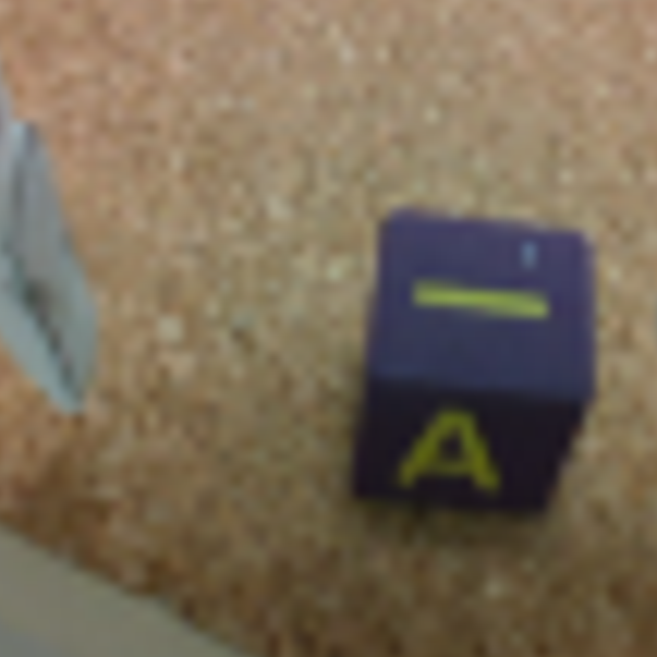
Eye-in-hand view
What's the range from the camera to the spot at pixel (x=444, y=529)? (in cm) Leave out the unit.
21.4

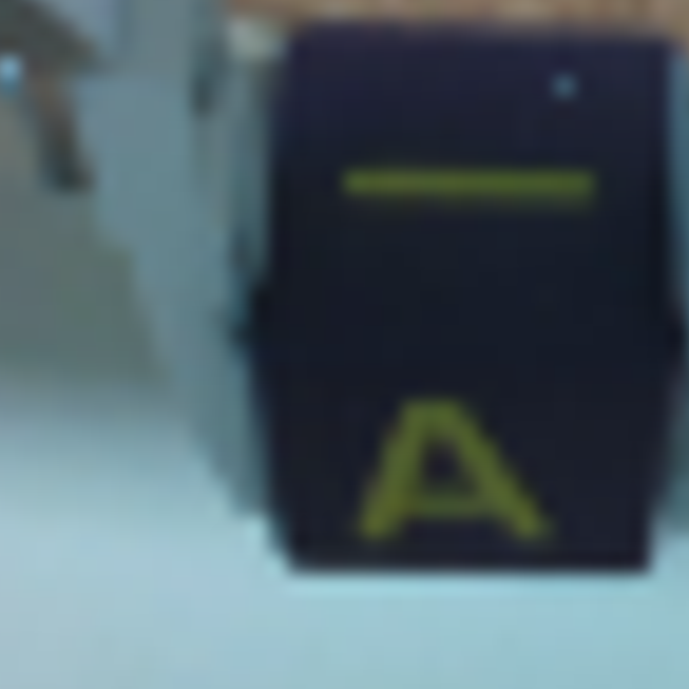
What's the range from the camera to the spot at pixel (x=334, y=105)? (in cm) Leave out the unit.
17.4

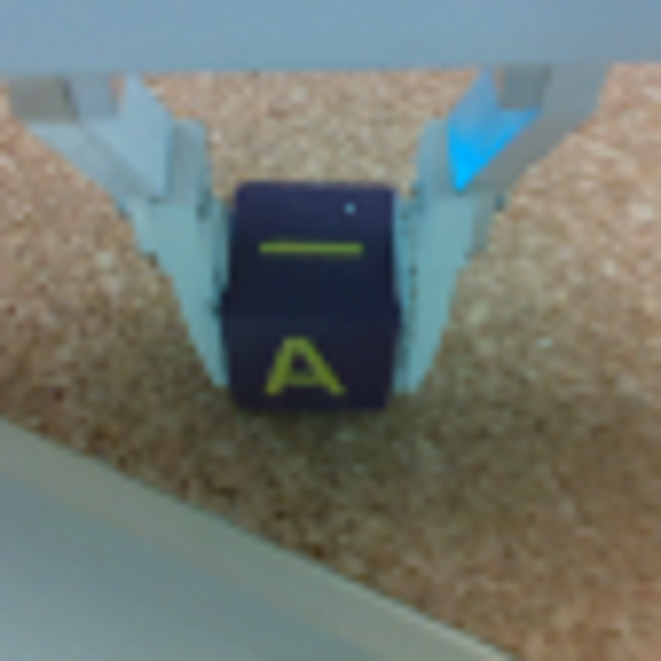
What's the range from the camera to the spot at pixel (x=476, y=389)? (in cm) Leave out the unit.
19.8

